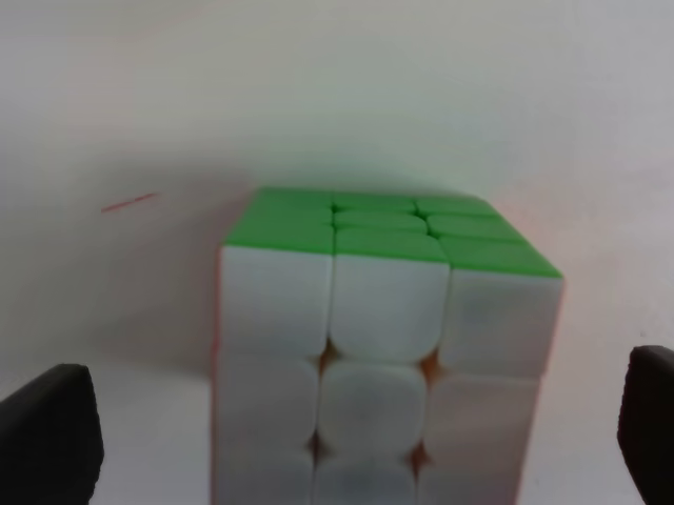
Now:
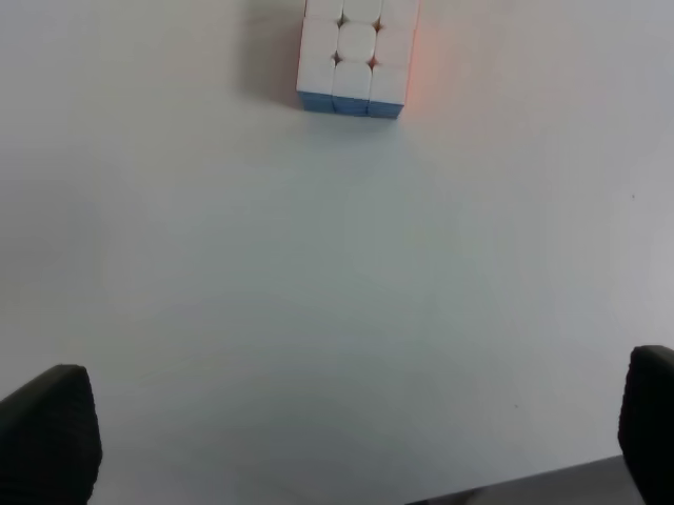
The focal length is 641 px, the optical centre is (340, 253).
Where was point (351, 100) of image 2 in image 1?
out of view
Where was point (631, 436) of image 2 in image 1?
on the gripper
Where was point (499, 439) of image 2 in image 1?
out of view
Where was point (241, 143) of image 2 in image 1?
hidden
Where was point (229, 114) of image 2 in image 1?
hidden
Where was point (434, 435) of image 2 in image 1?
out of view
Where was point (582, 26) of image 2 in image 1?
out of view
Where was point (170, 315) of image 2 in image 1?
out of view
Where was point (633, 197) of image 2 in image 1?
out of view
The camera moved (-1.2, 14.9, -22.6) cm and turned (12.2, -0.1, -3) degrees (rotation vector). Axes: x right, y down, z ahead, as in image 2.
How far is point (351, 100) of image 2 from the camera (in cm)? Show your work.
Same point in image 1: out of view, so can't triangulate
Depth ≈ 32.9 cm
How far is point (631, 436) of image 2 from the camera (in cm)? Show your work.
Same point in image 1: it moves with the camera, so can't triangulate
Depth ≈ 11.8 cm
